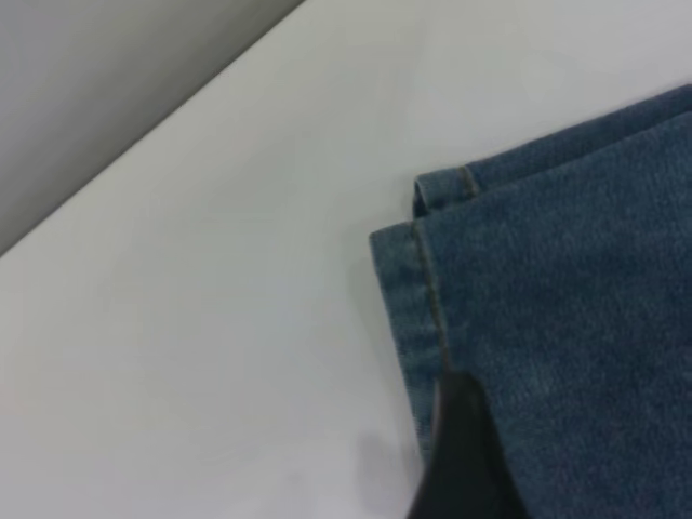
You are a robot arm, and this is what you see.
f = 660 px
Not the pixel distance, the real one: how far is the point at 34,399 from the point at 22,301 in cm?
About 3.8 centimetres.
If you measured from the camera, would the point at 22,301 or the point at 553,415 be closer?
Pretty sure it's the point at 553,415.
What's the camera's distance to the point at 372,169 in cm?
22.2 centimetres or so.
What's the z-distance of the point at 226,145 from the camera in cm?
Roughly 23.9 centimetres.
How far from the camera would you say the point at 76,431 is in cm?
About 23.3 centimetres from the camera.
